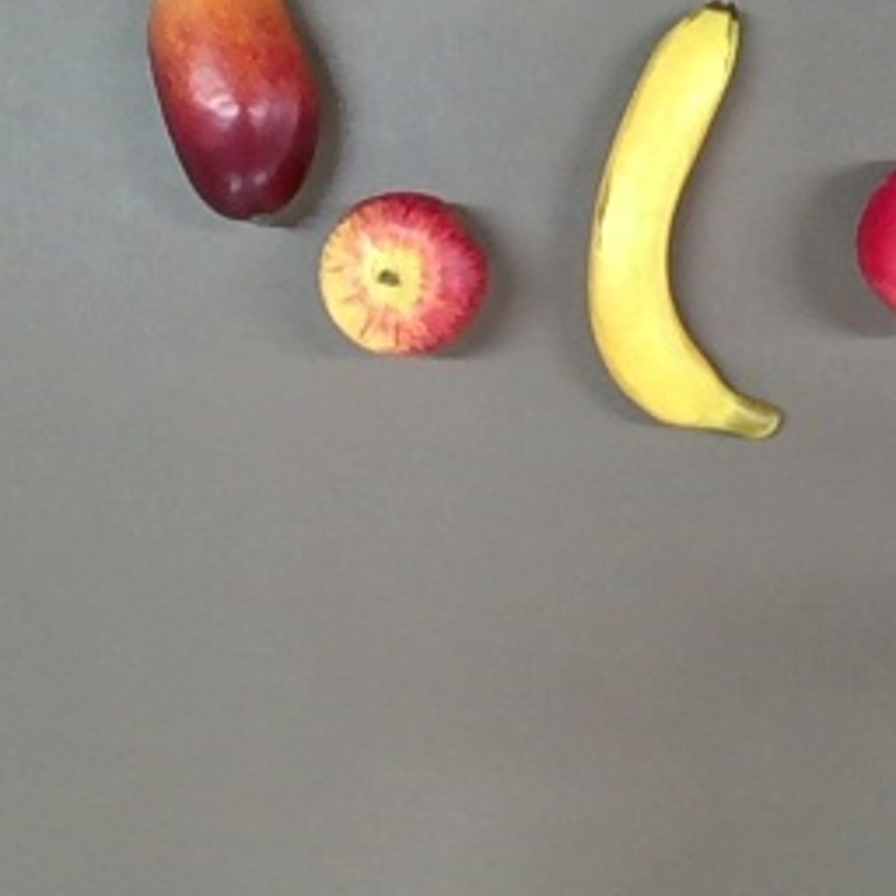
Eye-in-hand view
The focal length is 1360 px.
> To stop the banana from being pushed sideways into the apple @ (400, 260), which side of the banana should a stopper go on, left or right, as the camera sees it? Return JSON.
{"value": "left"}
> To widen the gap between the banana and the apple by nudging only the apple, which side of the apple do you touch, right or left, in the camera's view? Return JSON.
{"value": "right"}
